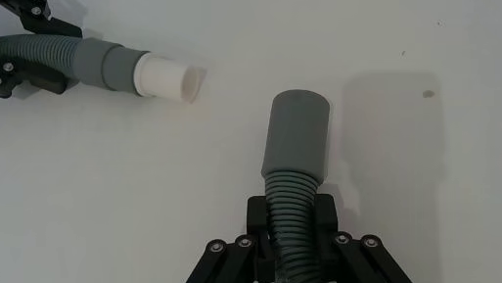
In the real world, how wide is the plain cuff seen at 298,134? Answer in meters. 0.027 m.
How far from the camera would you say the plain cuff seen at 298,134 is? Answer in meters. 0.171 m.
